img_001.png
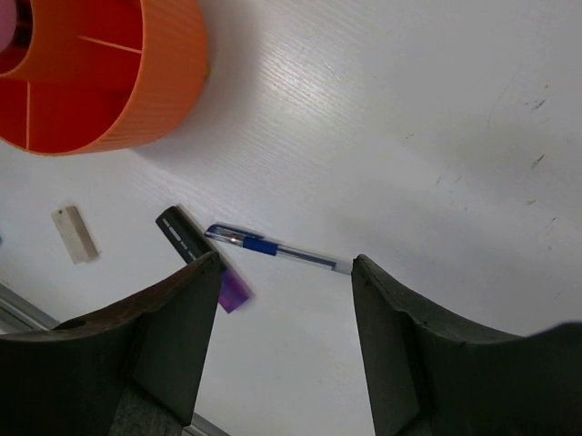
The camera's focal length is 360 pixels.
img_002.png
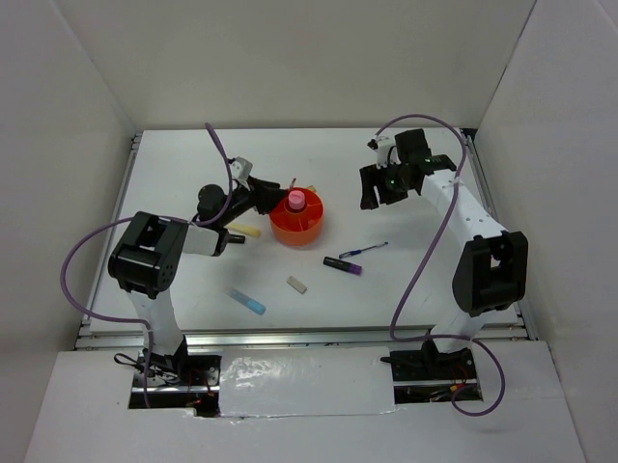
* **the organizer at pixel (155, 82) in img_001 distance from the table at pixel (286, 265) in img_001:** 17 centimeters
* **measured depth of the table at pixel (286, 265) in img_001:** 30 centimeters
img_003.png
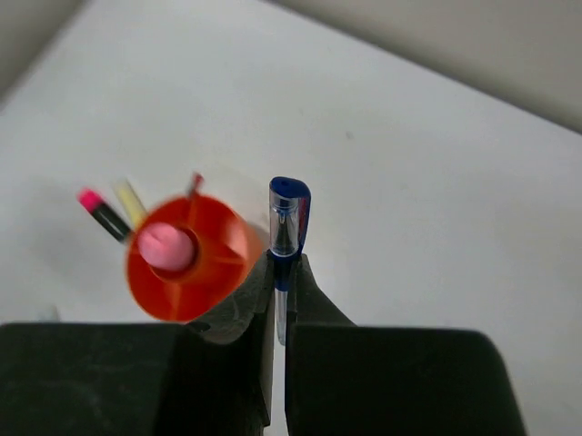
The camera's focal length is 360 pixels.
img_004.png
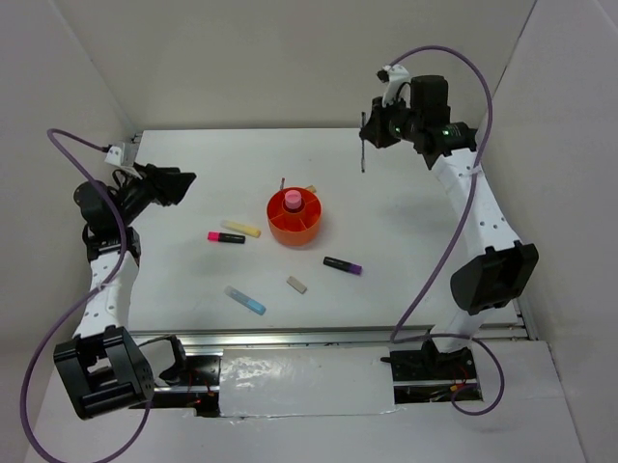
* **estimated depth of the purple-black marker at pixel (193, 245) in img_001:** 31 centimeters
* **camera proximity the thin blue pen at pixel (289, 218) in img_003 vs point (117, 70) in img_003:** the thin blue pen at pixel (289, 218) in img_003
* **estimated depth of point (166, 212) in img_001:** 31 centimeters
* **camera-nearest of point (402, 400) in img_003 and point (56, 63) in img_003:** point (402, 400) in img_003
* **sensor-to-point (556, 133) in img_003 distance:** 46 centimeters
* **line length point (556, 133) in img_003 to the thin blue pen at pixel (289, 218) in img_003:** 49 centimeters
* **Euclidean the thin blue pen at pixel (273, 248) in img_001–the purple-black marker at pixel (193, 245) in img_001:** 7 centimeters
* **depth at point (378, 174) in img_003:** 49 centimeters
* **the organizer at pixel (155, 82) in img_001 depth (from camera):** 20 centimeters
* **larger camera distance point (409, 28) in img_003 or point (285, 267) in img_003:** point (409, 28) in img_003
